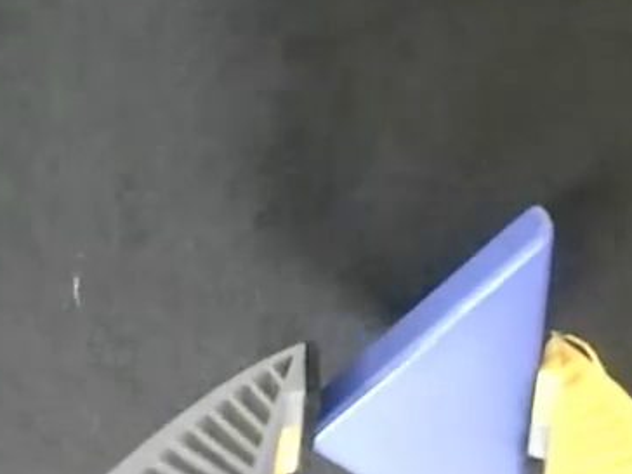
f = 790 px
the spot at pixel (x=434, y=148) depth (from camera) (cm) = 13.5
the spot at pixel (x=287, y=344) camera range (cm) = 15.3
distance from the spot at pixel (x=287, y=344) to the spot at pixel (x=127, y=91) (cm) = 5.5
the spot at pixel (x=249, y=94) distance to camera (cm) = 13.2
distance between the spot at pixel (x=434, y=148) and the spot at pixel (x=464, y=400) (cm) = 4.3
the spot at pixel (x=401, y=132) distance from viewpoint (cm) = 13.4
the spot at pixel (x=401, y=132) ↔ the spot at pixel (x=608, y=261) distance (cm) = 4.6
